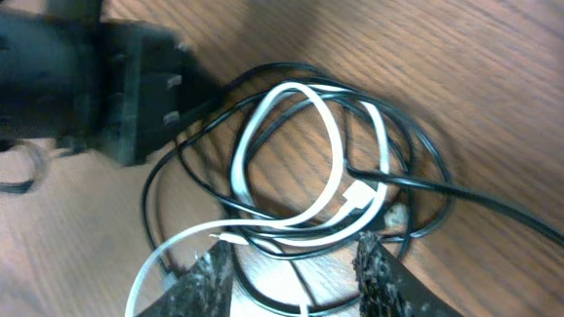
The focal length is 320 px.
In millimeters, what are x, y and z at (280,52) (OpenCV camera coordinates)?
(-1, -83, 247)

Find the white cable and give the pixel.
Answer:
[238,164]

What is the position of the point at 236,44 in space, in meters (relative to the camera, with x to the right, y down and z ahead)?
(-0.037, -0.095, 0.262)

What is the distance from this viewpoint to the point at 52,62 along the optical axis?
134mm

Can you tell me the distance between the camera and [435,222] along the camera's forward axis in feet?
0.599

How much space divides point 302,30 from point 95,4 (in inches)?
5.56

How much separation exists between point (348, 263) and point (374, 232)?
2.5cm

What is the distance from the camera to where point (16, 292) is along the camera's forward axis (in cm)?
27.1

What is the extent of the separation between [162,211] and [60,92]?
12.9cm

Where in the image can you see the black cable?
(466,194)

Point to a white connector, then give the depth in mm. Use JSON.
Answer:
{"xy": [360, 192], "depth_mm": 198}

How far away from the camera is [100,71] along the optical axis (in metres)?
0.150

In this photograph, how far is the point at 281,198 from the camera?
218mm

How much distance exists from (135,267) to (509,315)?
244 millimetres

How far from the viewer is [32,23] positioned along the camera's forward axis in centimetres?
13.6

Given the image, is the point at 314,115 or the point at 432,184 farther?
the point at 314,115

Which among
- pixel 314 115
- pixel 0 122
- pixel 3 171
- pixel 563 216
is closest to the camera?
pixel 0 122

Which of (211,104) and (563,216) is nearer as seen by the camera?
(563,216)

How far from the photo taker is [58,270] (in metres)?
0.263

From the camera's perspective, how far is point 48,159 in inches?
11.73
